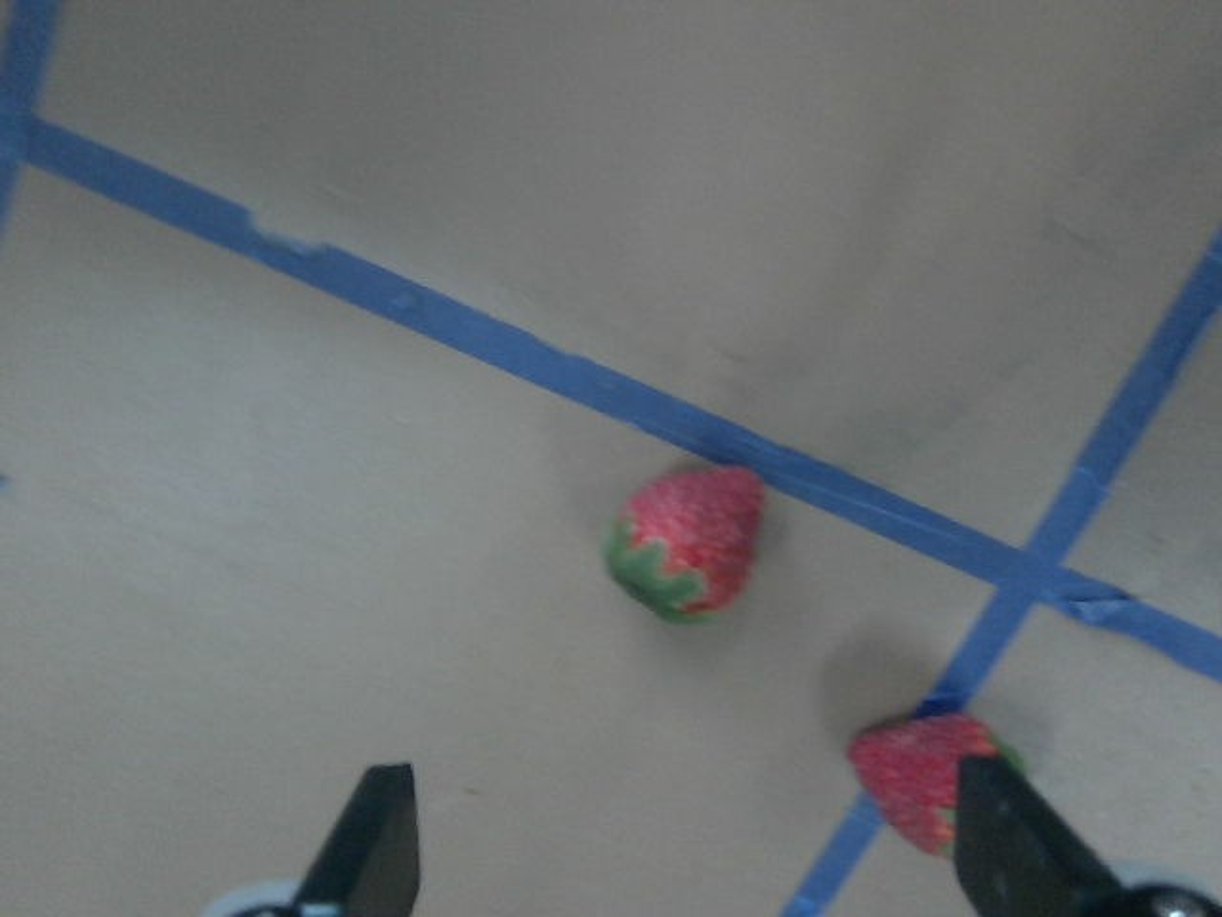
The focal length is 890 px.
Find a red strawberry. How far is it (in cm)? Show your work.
Position in the image: (680, 543)
Edges: (606, 543), (753, 543)
Apparent span = 753 − 606 = 147 px
Physical span ≈ 3.0 cm
Depth = focal length × physical span / apparent span = 890 × 3.0 / 147 = 18.2 cm
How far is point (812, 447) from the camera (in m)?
0.196
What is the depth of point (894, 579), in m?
0.203
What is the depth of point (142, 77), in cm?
17.9
